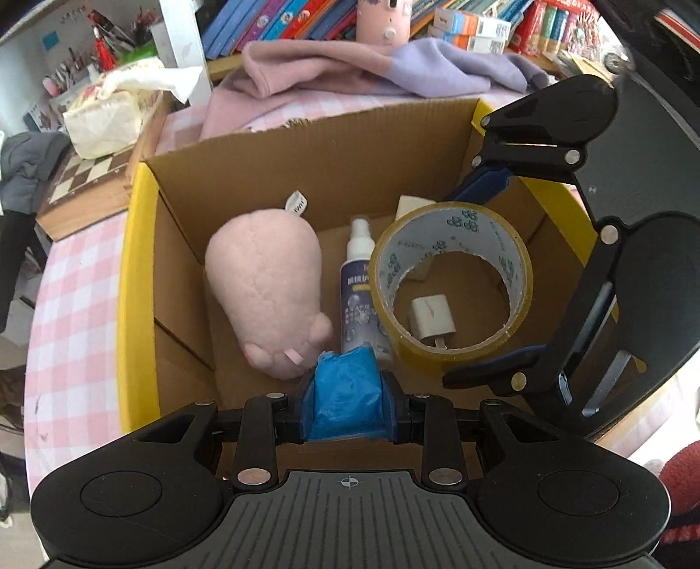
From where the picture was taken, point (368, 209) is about 0.263 m away.
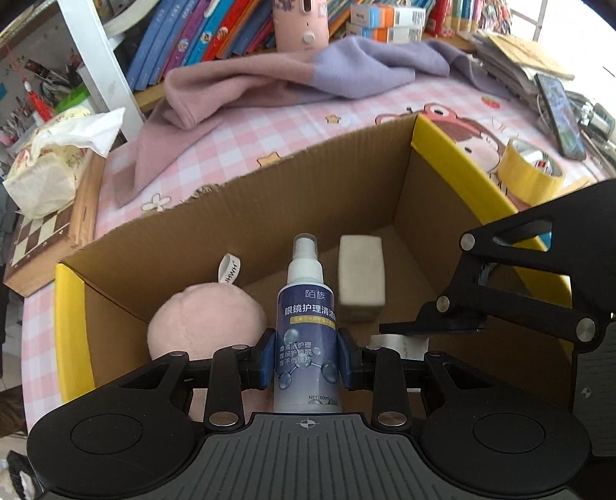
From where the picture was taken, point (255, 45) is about 0.379 m away.
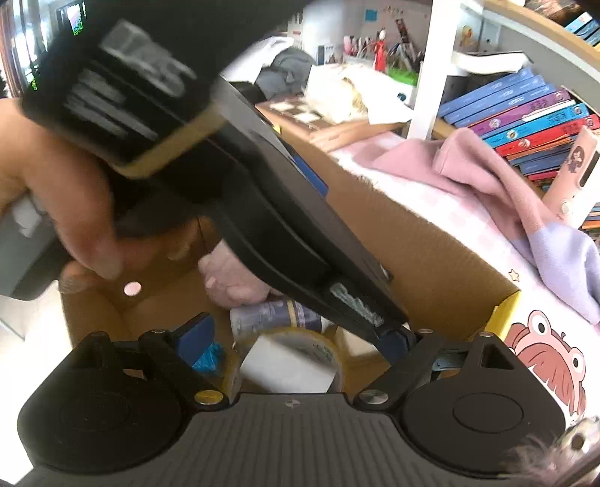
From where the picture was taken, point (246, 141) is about 0.057 m away.
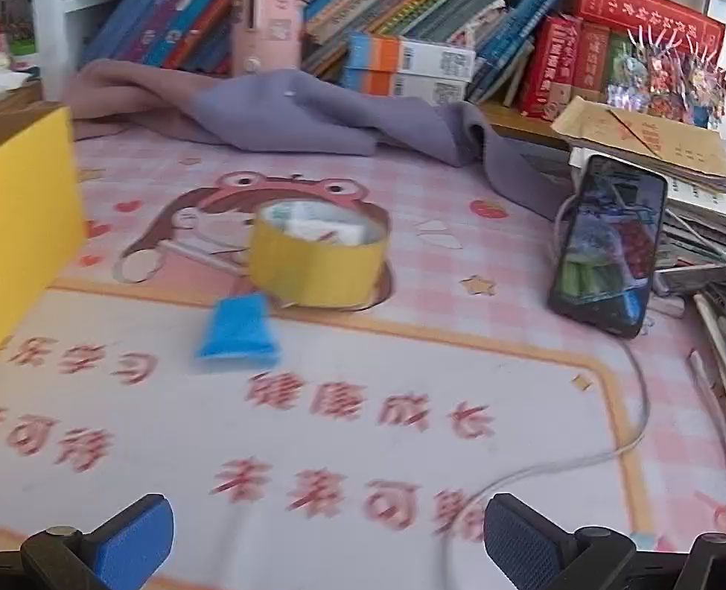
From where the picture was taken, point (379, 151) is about 0.608 m away.
